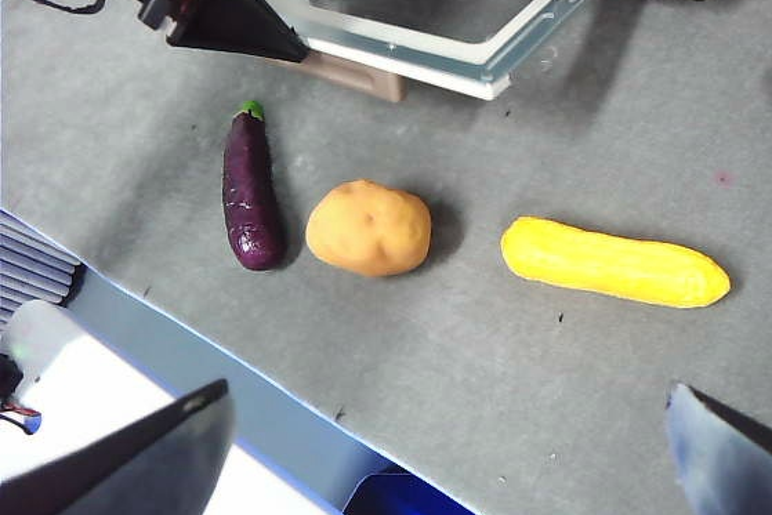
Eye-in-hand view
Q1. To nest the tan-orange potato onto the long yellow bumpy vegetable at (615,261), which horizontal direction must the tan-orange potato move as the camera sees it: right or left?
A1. Right

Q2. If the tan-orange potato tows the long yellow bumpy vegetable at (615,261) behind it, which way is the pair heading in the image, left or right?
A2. Left

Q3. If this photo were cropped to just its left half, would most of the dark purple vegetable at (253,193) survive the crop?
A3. Yes

